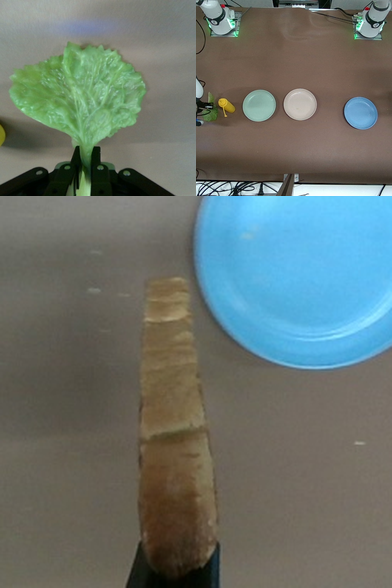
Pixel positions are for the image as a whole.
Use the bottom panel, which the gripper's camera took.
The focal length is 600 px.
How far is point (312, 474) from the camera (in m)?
0.546
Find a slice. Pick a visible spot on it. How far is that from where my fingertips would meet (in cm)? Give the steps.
Where the fingertips would meet: at (177, 574), depth ≈ 16.4 cm
Slice: at (176, 455), depth ≈ 13.7 cm
Forward = object depth - fingertip depth = 13.7 - 16.4 = -2.7 cm
Right of the fingertips ≈ 0.2 cm
Down from the fingertips ≈ -3.7 cm
Straight-line distance = √(forward² + right² + down²) = √((-2.7)² + 0.2² + (-3.7)²) = 4.6 cm
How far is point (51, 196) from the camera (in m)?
0.440
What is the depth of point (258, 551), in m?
0.566
